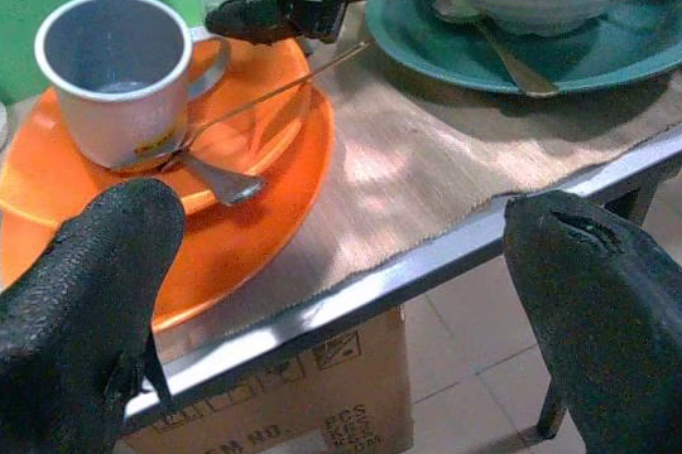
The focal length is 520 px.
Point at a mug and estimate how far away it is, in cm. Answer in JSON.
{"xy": [113, 52], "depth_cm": 32.1}
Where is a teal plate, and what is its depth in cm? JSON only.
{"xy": [646, 35], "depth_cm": 32.6}
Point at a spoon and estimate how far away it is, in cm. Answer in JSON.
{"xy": [452, 10], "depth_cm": 38.4}
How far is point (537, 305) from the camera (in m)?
0.09
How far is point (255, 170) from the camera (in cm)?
25.5
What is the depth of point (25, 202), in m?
0.26
